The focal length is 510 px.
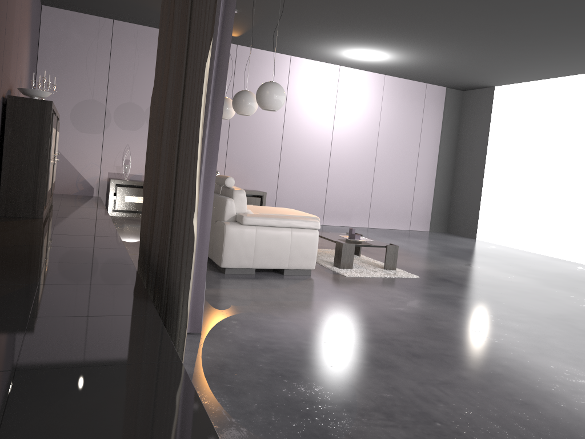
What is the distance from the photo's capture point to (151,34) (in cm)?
806

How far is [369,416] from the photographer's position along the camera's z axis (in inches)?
82.6

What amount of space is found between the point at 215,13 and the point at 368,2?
4047 millimetres

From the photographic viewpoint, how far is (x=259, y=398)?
2.16 meters

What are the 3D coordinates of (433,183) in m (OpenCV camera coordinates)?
(2.93, -0.23, 10.50)

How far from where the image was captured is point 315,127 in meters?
9.33

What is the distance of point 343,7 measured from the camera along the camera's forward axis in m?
6.14

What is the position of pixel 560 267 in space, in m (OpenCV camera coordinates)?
(3.84, 1.04, 7.25)

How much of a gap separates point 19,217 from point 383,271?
11.7ft

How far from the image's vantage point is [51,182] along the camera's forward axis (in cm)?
531

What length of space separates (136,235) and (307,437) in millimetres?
4641

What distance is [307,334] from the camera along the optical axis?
3081 mm

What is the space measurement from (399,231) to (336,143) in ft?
7.11

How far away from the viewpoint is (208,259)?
16.7 ft

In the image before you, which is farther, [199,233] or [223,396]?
[199,233]

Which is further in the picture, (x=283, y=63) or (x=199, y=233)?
(x=283, y=63)

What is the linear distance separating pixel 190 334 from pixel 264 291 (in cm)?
122

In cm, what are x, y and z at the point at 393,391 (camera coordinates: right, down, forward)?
(48, 93, 238)

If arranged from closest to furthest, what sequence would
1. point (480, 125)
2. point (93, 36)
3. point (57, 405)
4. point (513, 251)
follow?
point (57, 405)
point (93, 36)
point (513, 251)
point (480, 125)

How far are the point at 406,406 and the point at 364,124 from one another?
7.89 meters

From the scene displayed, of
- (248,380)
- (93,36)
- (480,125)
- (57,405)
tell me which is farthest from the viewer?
(480,125)

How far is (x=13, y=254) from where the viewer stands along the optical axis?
10.0 ft

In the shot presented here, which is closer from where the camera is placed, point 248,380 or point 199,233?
point 248,380
